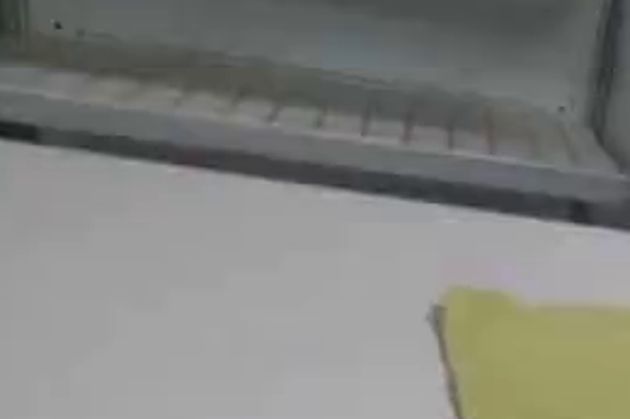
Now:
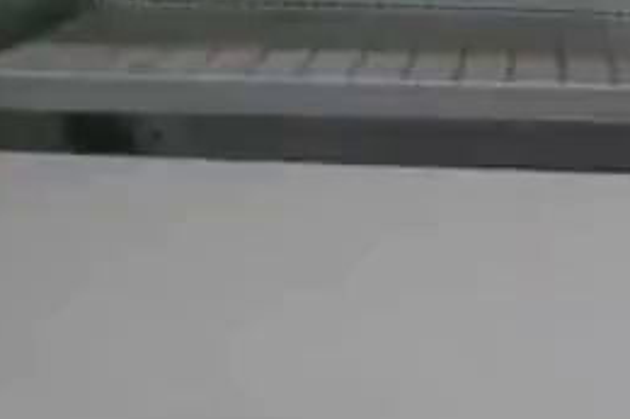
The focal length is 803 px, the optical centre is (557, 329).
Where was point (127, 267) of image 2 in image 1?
[118, 226]
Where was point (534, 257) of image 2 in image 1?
[423, 252]
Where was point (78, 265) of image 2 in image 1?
[79, 220]
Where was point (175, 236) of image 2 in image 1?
[152, 210]
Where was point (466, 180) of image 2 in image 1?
[374, 200]
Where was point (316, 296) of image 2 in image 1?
[265, 258]
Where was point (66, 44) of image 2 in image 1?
out of view
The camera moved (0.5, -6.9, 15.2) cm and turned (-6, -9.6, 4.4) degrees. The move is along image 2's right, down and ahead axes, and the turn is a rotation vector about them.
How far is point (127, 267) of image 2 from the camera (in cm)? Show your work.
In image 1: (118, 226)
Lens distortion: small
Without the rotation = (118, 226) rotated by (6, 9.6, -4.4) degrees = (265, 177)
Disparity in x = 265 − 127 = 138 px
Pixels from centre = 265 − 557 = -292 px
Depth = (focal length × move right − pixels from centre × move ahead) ÷ disparity = (803 × 0.5 − (-292) × 15.2) ÷ 138 = (401.5 − (-4438.4)) ÷ 138 = 4839.9 ÷ 138 = 35.1 cm
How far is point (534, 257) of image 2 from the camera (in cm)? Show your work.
In image 1: (423, 252)
Lens distortion: small
Without the rotation = (423, 252) rotated by (6, 9.6, -4.4) degrees = (549, 173)
Disparity in y = 173 − 257 = -84 px
Pixels from centre = 173 − 329 = -156 px
Depth = (focal length × move down − pixels from centre × move ahead) ÷ disparity = (803 × (-6.9) − (-156) × 15.2) ÷ (-84) = (-5540.7 − (-2371.2)) ÷ (-84) = -3169.5 ÷ (-84) = 37.7 cm
